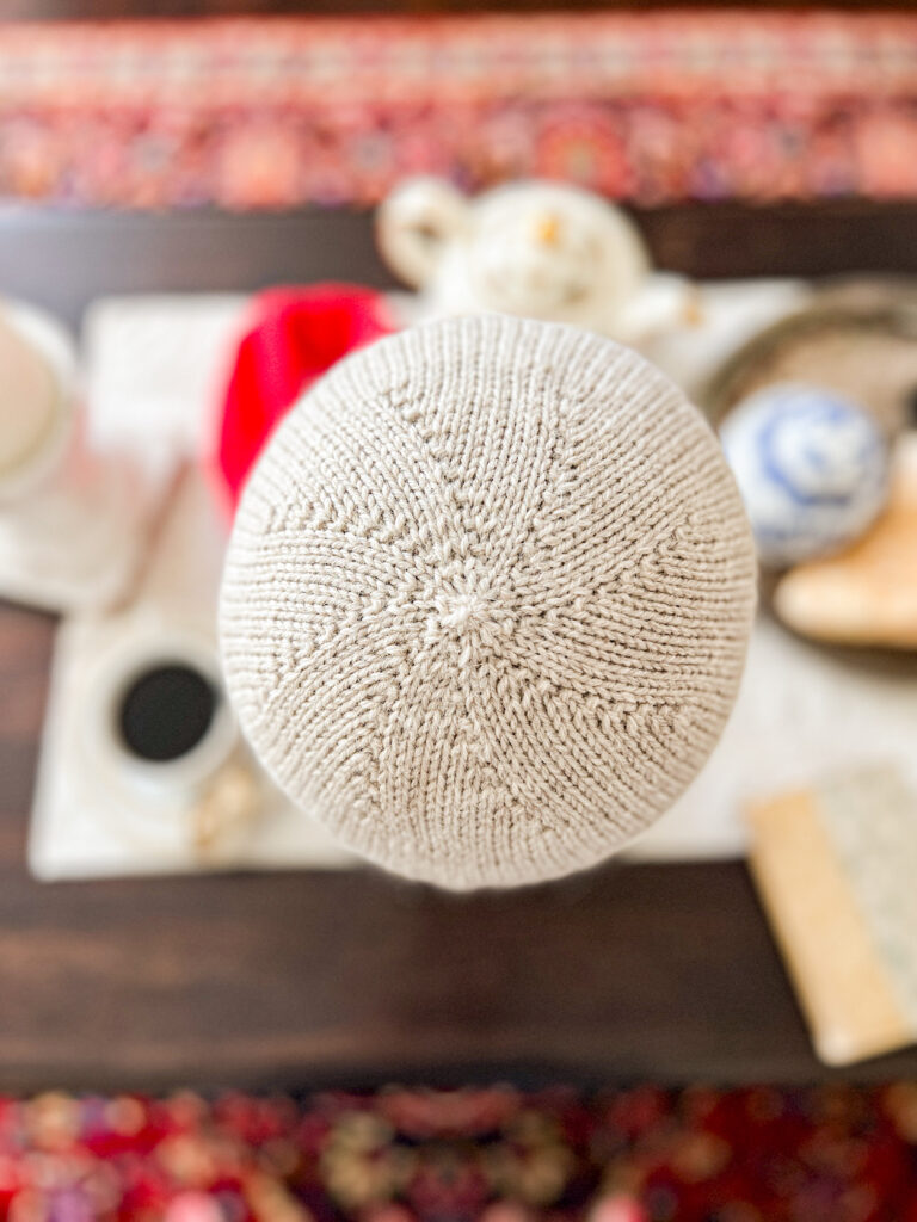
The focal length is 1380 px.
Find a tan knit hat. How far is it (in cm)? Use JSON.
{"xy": [486, 599], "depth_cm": 55.9}
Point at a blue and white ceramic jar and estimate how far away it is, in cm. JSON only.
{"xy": [806, 470], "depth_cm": 80.0}
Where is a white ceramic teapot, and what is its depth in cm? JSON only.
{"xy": [527, 257], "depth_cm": 81.4}
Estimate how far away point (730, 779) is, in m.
0.853
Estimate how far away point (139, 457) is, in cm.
92.3
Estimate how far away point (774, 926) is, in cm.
83.8
